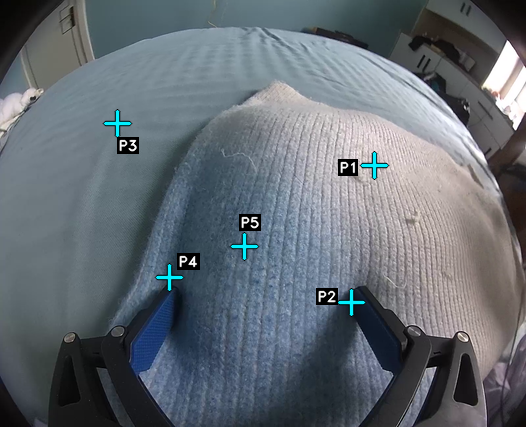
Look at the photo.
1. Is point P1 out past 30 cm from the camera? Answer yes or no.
no
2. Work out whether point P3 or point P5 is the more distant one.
point P3
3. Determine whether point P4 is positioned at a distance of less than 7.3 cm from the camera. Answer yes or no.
no
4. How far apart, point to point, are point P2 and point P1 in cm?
10.7 cm
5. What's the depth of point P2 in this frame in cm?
9.9 cm
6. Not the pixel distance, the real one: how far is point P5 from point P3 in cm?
24.9 cm
